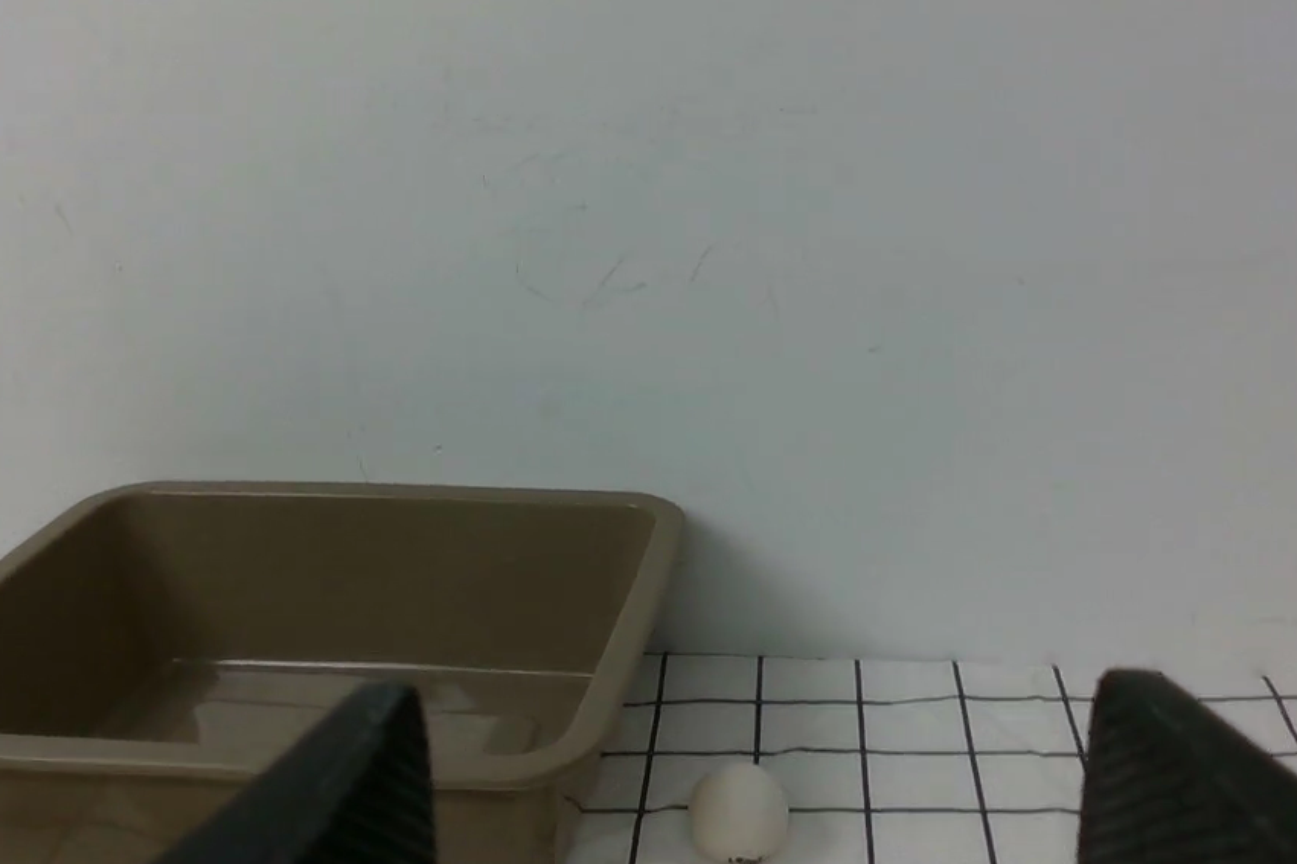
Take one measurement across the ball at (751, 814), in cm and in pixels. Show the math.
True size ≈ 3.9 cm
Opposite edges: (689, 814), (788, 814)
Size in pixels = 788 - 689 = 99 px
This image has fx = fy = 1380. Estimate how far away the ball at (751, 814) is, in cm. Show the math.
Depth = focal length * true size / size in pixels = 1380 * 3.9 / 99 = 54.4 cm
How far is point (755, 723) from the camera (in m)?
0.640
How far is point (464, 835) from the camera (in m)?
0.491
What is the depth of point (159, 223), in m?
0.650
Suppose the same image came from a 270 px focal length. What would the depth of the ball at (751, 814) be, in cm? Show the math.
Depth = focal length * true size / size in pixels = 270 * 3.9 / 99 = 10.6 cm
